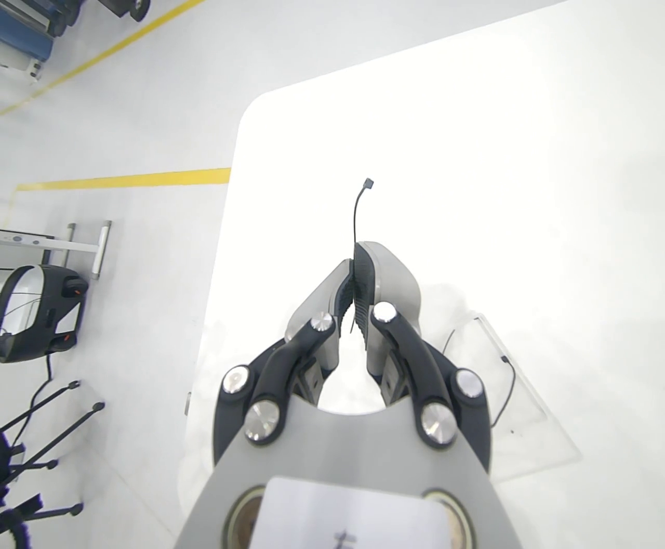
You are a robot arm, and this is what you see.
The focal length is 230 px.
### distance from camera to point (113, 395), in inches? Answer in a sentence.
Measured from the camera, point (113, 395) is 62.3 inches away.

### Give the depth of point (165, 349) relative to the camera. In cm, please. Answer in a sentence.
From the viewpoint of this photo, point (165, 349) is 143.2 centimeters away.

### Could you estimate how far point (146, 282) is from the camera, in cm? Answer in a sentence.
In this image, the depth of point (146, 282) is roughly 161.1 centimeters.

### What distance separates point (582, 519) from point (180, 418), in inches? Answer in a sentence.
The direct distance between point (582, 519) and point (180, 418) works out to 69.6 inches.

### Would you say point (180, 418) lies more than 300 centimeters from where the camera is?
nope

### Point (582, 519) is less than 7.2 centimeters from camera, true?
nope

